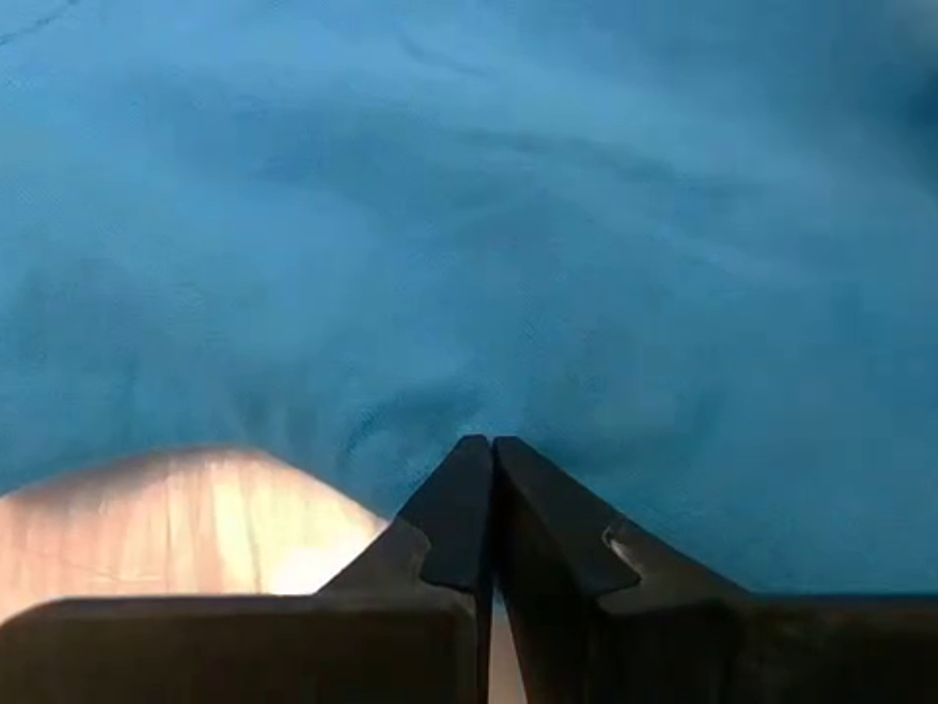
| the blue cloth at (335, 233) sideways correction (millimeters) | left: 30 |
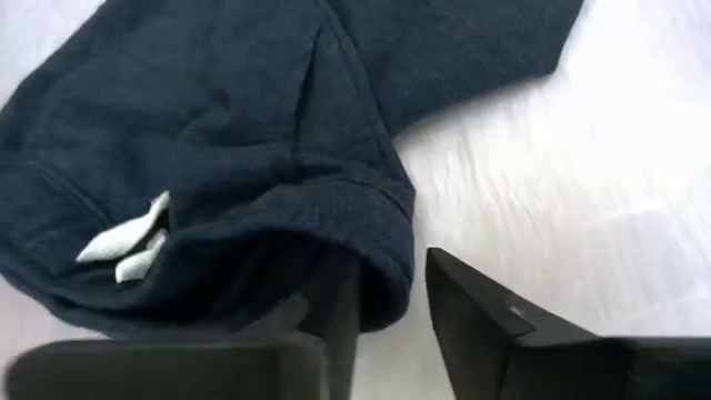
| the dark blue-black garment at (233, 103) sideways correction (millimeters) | left: 64 |
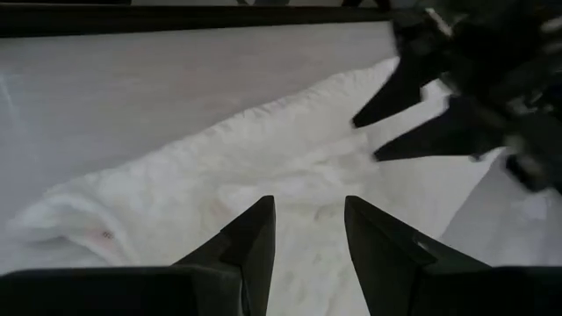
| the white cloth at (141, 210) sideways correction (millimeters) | left: 121 |
